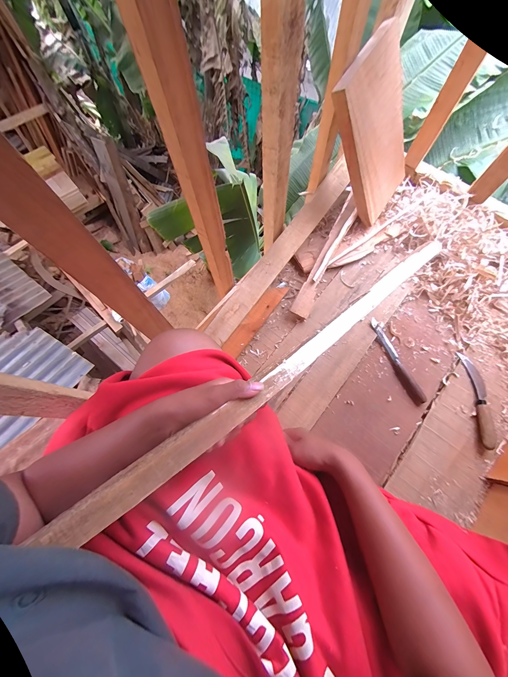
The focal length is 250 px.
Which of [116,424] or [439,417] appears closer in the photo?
[116,424]

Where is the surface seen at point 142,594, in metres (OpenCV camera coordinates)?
(-0.114, 0.260, 0.257)

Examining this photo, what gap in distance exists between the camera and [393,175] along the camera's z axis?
2.230 ft

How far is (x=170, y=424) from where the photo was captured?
0.323 metres

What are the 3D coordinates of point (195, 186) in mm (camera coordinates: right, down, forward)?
(-85, -220, 366)

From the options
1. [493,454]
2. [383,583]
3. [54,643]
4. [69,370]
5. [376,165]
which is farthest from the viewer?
[69,370]

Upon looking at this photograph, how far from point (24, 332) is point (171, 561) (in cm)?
166.8

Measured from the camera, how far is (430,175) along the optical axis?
723 millimetres

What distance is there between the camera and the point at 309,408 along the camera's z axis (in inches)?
22.94

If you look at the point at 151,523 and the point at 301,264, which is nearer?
the point at 151,523

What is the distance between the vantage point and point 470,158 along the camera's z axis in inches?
46.17

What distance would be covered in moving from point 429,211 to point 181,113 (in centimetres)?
68.0

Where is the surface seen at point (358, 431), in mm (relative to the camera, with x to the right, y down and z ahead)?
(234, 207, 564)

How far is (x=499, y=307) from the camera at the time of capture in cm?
62.3

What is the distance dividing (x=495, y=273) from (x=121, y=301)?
0.841 m

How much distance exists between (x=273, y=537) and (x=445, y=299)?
25.85 inches

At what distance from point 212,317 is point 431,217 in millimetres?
631

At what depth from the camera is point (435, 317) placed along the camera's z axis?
2.091 feet

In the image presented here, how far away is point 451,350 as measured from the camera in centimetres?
60.2

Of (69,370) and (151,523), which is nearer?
(151,523)

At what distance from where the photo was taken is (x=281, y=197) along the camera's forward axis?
577 mm

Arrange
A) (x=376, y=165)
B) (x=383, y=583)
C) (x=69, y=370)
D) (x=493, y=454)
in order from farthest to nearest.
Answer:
1. (x=69, y=370)
2. (x=376, y=165)
3. (x=493, y=454)
4. (x=383, y=583)

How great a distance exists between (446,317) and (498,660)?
0.578 m
